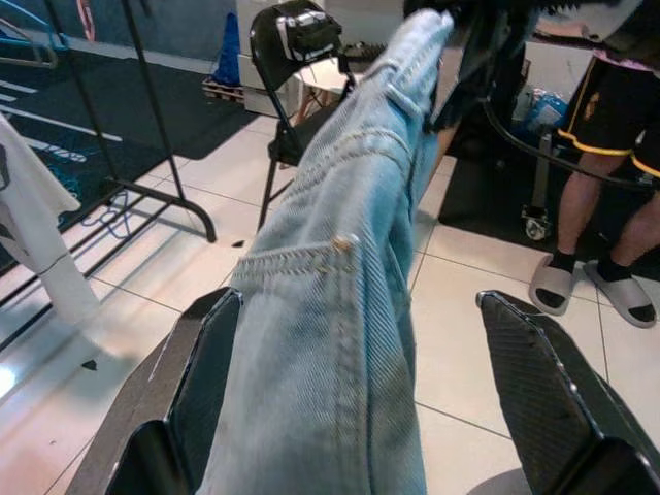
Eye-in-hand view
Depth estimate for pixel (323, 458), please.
Roughly 10.9 cm
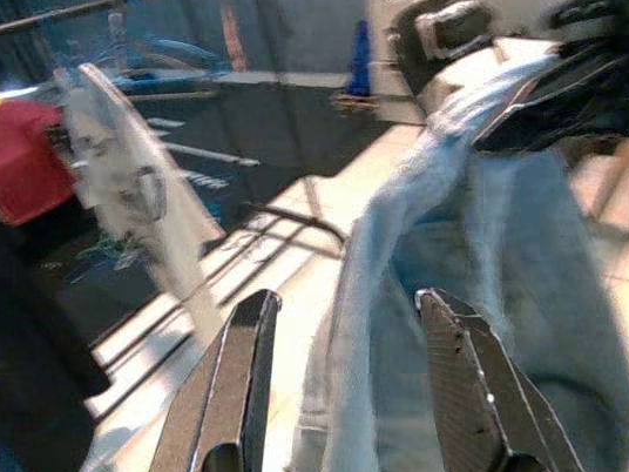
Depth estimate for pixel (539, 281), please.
Roughly 25.3 cm
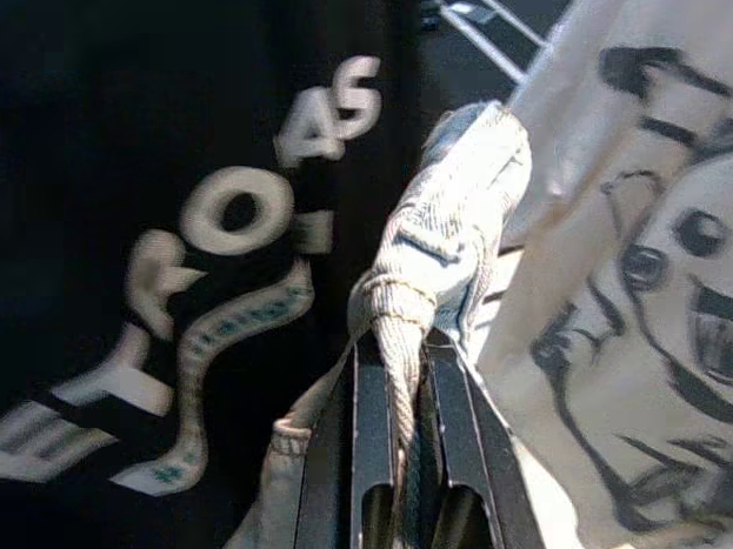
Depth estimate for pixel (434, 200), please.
Roughly 10.7 cm
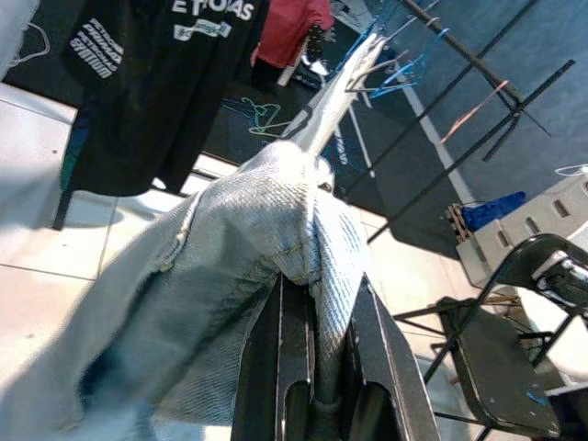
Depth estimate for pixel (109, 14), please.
Roughly 59.2 cm
